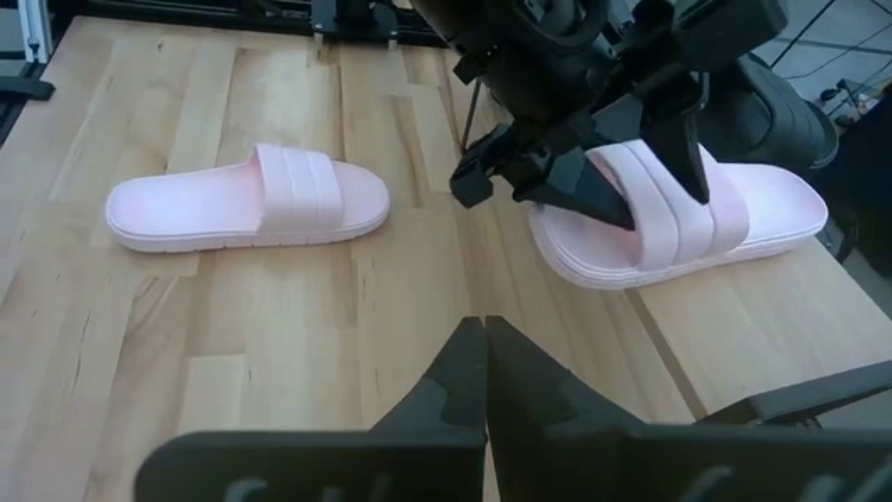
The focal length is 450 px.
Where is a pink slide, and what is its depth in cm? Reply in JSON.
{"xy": [289, 200], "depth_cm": 40.5}
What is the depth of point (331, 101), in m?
0.586
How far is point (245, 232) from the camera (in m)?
0.412
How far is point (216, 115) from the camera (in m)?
0.531
